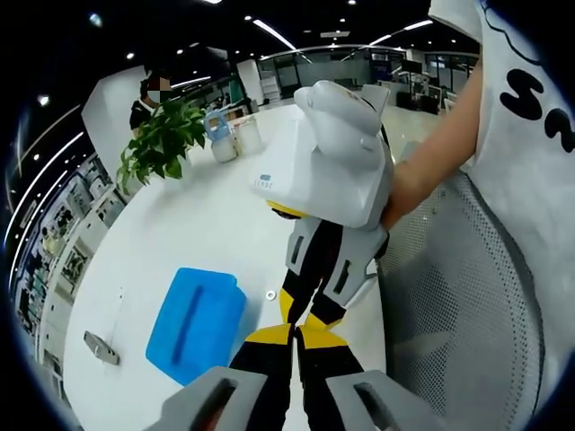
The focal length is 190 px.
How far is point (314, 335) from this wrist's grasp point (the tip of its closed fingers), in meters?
0.022

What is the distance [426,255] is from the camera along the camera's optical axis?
0.712 ft

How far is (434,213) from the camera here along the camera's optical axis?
8.38 inches

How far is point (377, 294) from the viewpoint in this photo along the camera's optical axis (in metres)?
0.235

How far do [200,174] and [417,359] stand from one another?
2.653 feet

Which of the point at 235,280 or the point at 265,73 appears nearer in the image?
the point at 235,280

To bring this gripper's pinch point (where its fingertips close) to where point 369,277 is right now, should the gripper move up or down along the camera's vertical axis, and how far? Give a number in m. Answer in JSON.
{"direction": "up", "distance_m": 0.026}

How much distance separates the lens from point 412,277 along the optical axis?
0.230m

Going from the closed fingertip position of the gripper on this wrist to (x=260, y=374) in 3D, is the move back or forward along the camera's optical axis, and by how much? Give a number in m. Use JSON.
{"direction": "back", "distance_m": 0.063}

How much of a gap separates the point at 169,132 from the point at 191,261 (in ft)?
1.365

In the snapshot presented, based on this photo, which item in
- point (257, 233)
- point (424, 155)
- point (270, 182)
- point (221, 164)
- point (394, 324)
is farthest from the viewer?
point (221, 164)

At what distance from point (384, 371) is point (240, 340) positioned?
0.638 feet

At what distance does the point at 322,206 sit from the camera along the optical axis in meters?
0.087

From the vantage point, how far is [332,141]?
6.8 centimetres

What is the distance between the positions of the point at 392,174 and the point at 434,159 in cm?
7.5

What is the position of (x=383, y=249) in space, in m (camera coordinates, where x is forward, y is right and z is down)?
(0.124, 0.060, 0.012)

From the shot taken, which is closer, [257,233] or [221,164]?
[257,233]

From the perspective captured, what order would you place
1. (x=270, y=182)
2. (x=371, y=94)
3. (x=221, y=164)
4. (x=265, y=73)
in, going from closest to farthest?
1. (x=270, y=182)
2. (x=221, y=164)
3. (x=371, y=94)
4. (x=265, y=73)

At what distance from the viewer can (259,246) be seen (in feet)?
1.102

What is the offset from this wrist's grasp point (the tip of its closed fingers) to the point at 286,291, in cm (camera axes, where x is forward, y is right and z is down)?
(6.0, -1.5, -0.2)

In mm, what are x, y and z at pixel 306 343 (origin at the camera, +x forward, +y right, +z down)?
(85, 4, 57)

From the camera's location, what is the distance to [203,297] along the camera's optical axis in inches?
10.99

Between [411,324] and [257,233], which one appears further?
[257,233]

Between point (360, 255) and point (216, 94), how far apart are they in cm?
619.7

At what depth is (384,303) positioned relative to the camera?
248 millimetres

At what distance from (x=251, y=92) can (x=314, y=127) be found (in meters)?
6.467

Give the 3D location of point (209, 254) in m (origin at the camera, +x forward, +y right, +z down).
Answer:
(0.347, -0.177, 0.045)
